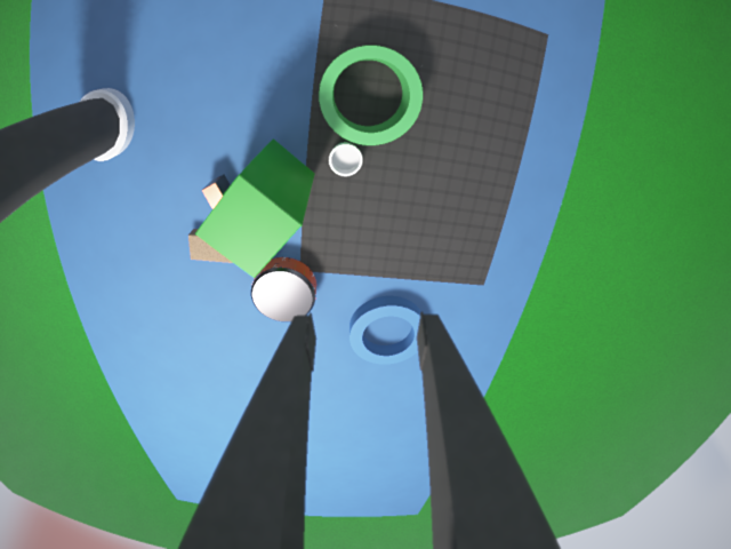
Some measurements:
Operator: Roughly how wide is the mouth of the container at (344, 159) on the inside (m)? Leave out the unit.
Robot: 0.03
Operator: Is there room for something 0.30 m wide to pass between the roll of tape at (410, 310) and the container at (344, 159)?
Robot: Nope
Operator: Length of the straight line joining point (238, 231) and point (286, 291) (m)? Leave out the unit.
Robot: 0.18
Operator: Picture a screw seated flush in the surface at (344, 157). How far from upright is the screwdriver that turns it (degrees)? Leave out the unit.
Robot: 0
